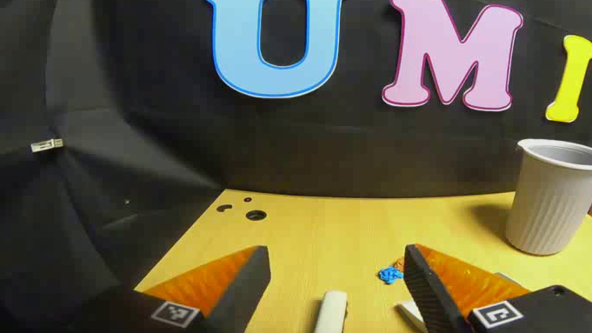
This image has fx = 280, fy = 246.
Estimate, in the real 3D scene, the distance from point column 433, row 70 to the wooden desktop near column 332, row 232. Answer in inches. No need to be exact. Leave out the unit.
19
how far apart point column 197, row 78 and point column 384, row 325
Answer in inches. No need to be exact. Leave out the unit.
27
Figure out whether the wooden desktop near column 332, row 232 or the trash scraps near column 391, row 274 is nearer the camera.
trash scraps
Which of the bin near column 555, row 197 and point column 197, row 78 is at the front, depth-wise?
bin near column 555, row 197
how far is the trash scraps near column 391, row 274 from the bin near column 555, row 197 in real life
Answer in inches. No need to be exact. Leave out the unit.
13
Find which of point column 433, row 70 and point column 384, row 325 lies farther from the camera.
point column 433, row 70
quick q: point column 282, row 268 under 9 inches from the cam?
No.
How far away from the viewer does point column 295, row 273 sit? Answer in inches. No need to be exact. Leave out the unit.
20
